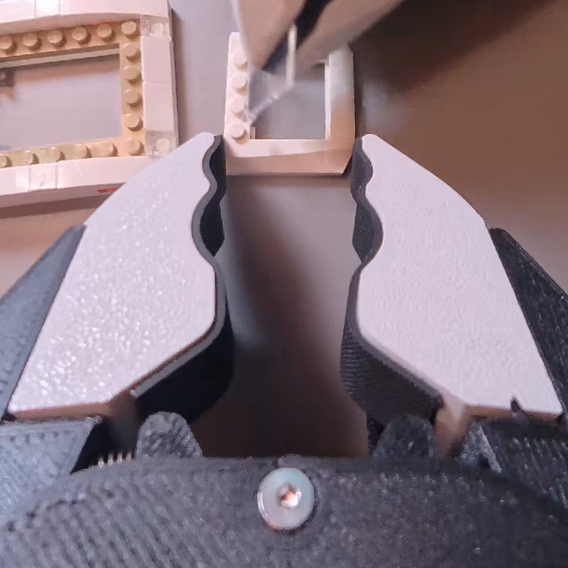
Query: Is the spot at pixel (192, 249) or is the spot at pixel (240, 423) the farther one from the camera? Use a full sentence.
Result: Between the spot at pixel (240, 423) and the spot at pixel (192, 249), the one that lies farther from the camera is the spot at pixel (240, 423).
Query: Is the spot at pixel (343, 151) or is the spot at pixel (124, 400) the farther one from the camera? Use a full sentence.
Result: Between the spot at pixel (124, 400) and the spot at pixel (343, 151), the one that lies farther from the camera is the spot at pixel (343, 151).
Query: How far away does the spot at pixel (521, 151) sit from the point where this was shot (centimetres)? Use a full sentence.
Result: From the look of it, the spot at pixel (521, 151) is 14.0cm from the camera.
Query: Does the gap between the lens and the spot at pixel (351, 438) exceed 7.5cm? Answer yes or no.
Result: yes
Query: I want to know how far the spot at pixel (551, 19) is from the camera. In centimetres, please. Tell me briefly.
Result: The depth of the spot at pixel (551, 19) is 14.0cm.
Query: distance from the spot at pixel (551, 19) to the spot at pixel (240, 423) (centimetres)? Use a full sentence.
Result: Measured point to point, the spot at pixel (551, 19) and the spot at pixel (240, 423) are 16.0cm apart.
